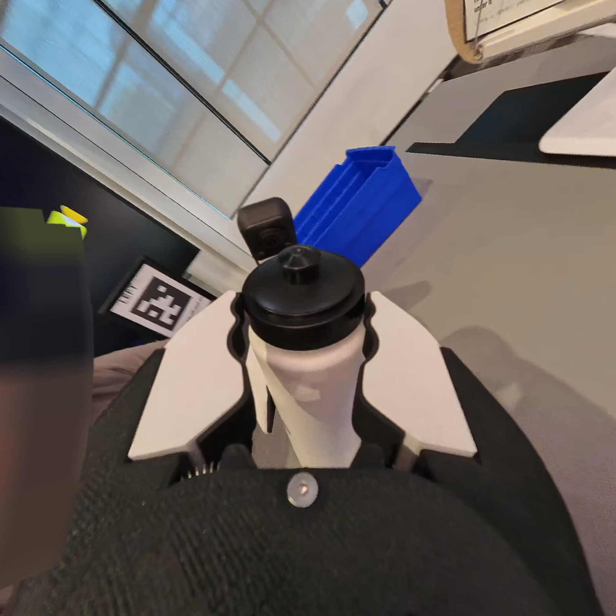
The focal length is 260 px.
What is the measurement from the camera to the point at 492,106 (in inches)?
16.80

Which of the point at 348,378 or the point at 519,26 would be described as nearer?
the point at 348,378

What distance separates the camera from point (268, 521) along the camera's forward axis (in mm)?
46

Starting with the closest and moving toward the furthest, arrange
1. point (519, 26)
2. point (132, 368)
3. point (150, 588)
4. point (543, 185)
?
1. point (150, 588)
2. point (519, 26)
3. point (543, 185)
4. point (132, 368)

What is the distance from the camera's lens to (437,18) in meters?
2.236

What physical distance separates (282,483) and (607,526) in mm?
218

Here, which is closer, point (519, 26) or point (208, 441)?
point (208, 441)

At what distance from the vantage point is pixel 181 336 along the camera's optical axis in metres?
0.096

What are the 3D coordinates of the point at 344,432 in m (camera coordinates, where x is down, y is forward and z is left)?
(0.078, 0.165, -0.022)

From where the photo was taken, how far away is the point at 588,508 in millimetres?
158

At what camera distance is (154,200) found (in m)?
2.350

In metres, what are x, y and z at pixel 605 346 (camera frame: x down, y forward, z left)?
(0.028, 0.187, -0.210)

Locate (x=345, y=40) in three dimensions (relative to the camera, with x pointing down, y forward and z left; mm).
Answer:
(-2313, 2272, -320)

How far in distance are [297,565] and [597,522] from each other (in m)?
0.218

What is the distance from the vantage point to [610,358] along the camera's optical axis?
182 millimetres

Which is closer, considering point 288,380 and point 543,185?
point 288,380

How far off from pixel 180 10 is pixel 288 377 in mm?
3162

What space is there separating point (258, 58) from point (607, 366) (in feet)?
10.036

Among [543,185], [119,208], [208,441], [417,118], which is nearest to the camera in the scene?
[208,441]

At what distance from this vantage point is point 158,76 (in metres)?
2.192

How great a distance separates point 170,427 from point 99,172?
10.185ft

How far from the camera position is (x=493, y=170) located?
35.4 centimetres

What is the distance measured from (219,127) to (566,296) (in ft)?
9.728
